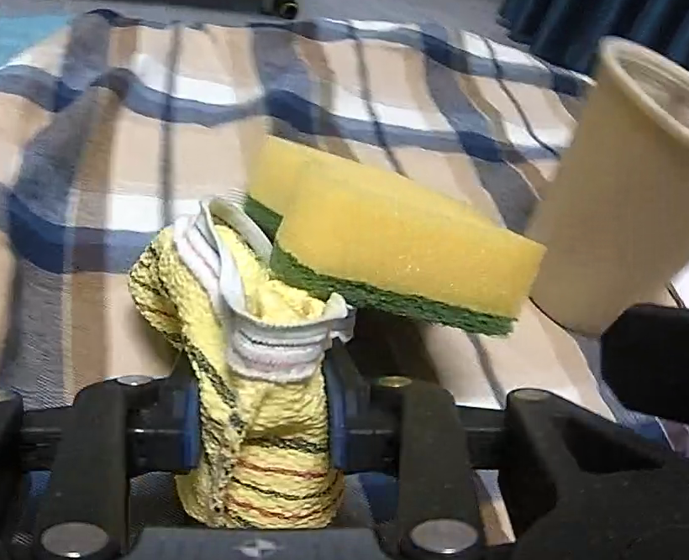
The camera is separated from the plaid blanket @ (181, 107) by 27.2 cm.
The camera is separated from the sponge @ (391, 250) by 14.9 cm.
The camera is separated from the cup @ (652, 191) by 20.1 cm.
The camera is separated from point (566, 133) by 37.9 cm.
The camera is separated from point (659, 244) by 21.4 cm.
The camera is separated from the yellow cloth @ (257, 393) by 11.6 cm.
